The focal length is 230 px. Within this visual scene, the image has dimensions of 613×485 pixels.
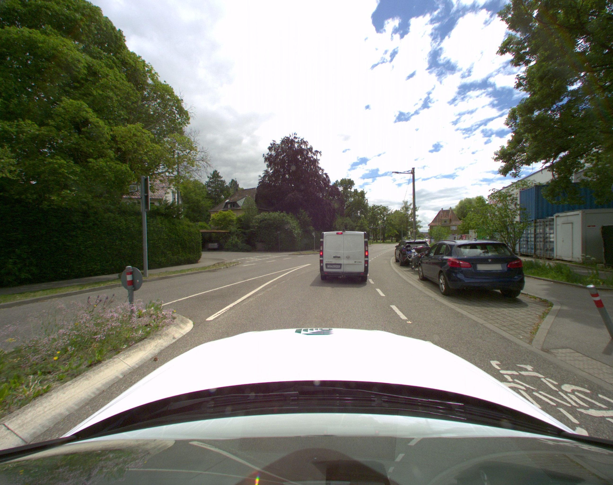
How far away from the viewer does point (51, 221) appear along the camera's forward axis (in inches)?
392

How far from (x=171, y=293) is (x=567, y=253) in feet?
67.3

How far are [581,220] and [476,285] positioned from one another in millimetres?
12577

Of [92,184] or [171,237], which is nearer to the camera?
[92,184]

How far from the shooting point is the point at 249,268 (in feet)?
45.6

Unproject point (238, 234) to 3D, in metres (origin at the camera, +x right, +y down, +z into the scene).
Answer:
(-11.35, -1.06, 35.93)

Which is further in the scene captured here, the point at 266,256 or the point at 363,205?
the point at 363,205

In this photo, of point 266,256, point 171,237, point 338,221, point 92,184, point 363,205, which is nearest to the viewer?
point 92,184

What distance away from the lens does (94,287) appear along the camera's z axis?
8.14 meters

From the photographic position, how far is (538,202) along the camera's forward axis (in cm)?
1684

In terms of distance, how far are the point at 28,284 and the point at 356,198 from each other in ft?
200

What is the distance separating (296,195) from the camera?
37945mm

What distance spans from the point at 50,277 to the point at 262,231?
22792 mm

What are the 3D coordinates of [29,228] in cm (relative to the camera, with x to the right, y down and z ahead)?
(-1149, -49, 937)

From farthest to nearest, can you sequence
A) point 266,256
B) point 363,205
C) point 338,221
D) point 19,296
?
1. point 363,205
2. point 338,221
3. point 266,256
4. point 19,296

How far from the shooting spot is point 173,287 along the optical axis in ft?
26.4

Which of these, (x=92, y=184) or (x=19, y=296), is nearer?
(x=19, y=296)

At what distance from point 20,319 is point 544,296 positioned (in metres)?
12.2

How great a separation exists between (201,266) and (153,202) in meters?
23.1

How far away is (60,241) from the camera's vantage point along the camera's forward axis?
403 inches

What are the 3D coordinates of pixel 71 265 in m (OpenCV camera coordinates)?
(-11.03, 1.10, 10.55)

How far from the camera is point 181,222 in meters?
16.4

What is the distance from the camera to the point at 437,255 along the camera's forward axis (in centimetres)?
722
